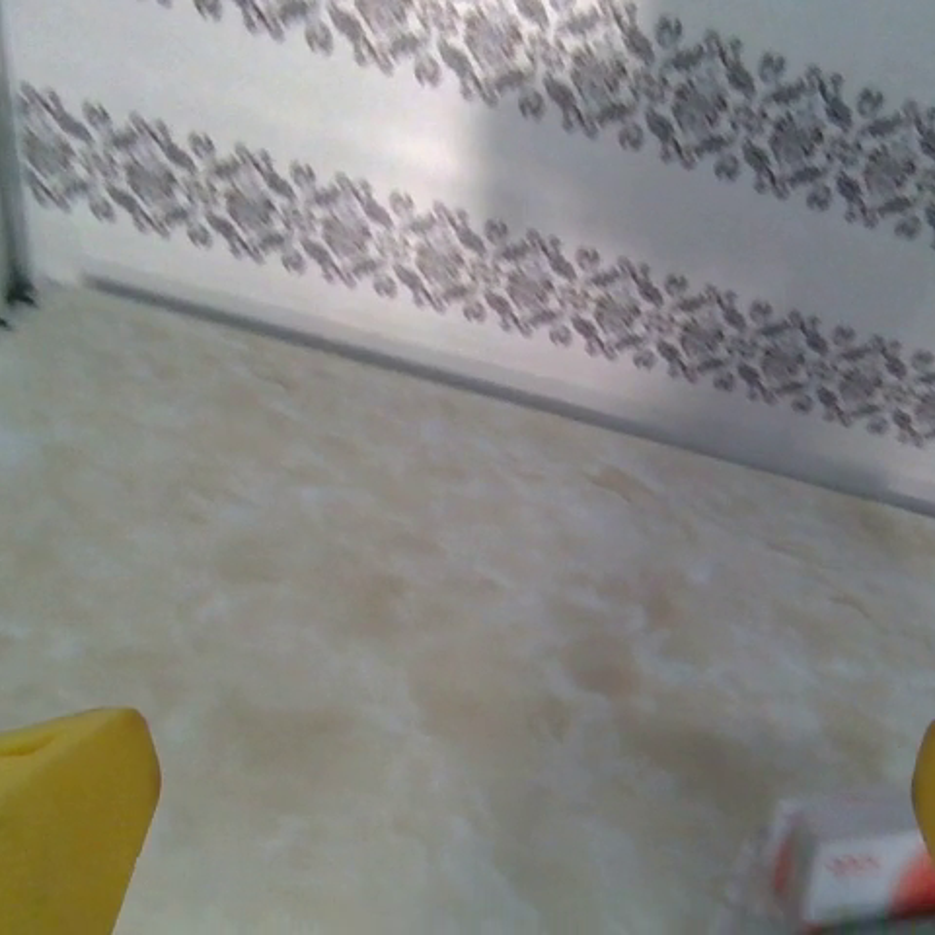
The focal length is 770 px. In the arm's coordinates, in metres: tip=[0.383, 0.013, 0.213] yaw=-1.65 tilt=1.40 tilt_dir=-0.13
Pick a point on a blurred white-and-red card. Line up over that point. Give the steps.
Blurred white-and-red card: at (854, 871)
Where the gripper would land: below the image
Gap right in the image ≈ 0.144 m
Gap up in the image ≈ 0.065 m
Image right, in the arm's axes = (cos(yaw), sin(yaw)) = (cos(-1.65), sin(-1.65)) = (-0.079, -0.997)
Image up, in the arm's axes = (-sin(yaw), cos(yaw)) = (0.997, -0.079)
Move = gap right × image right + gap up × image up = 0.144 × (-0.079, -0.997) + 0.065 × (0.997, -0.079) = (0.053, -0.149) m
New position = tip + move = (0.383, 0.013) + (0.053, -0.149) = (0.436, -0.136) m
Distance to move = √(0.053² + (-0.149)²) = 0.158 m
Lined up to begin with (within 0.02 m)? 0.158 ≥ 0.02, so no
